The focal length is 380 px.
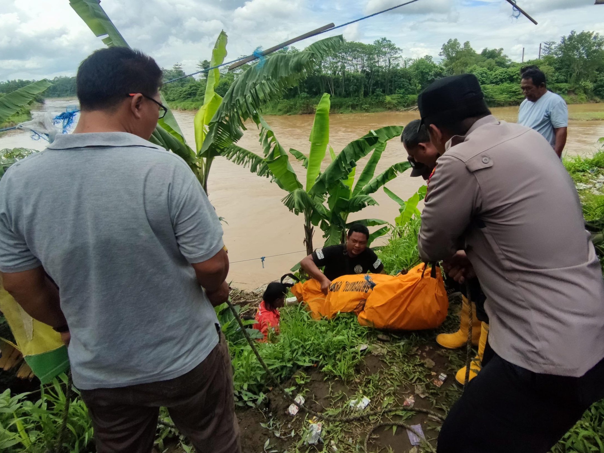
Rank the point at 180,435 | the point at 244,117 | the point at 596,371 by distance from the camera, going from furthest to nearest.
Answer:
the point at 244,117, the point at 180,435, the point at 596,371

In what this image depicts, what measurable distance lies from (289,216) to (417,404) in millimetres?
7107

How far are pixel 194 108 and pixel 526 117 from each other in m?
33.5

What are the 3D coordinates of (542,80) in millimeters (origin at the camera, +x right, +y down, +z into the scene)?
(2479, -1507, 3827)

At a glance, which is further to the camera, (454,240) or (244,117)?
(244,117)

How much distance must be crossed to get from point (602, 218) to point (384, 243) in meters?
4.95

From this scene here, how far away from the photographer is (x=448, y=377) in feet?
7.79

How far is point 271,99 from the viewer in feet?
11.7

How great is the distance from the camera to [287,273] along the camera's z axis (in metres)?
5.84

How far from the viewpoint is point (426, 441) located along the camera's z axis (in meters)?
1.94

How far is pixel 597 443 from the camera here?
173cm

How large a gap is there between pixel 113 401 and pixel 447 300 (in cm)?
214

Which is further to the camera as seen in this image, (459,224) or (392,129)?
(392,129)

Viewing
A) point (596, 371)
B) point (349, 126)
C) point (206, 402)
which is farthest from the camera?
point (349, 126)

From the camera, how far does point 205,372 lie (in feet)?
4.51

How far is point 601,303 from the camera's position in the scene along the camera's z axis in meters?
1.13

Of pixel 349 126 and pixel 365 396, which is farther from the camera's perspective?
pixel 349 126

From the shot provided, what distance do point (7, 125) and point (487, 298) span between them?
430 inches

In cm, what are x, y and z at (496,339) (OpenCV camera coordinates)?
(66, 38, 126)

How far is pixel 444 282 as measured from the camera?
9.76ft

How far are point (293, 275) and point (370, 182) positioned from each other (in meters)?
1.73

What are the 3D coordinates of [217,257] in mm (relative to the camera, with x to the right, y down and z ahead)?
(-277, 100, 1235)

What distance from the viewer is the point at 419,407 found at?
217 centimetres
